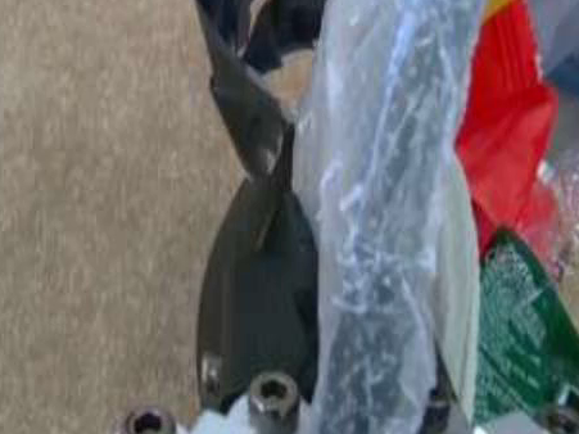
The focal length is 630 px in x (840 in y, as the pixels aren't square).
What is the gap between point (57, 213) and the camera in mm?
441

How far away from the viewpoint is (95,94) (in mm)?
489

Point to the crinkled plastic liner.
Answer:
(392, 102)

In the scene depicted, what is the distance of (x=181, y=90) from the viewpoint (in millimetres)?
514

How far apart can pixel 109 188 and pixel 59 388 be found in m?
0.12

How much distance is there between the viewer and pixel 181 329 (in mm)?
436

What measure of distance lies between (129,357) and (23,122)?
0.16 meters

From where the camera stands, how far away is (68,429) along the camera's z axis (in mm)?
388

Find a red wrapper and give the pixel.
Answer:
(506, 112)

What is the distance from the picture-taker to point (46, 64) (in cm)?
48.6

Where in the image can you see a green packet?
(533, 346)

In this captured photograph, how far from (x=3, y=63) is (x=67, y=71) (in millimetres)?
48

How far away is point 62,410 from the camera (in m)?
0.39

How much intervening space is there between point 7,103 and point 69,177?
0.223 feet

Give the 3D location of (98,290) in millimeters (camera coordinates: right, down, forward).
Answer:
(-134, 39, 429)

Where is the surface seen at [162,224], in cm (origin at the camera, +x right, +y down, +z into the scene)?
(-9.5, 0.4, 46.3)

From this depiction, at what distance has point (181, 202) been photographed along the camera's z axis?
0.47 m
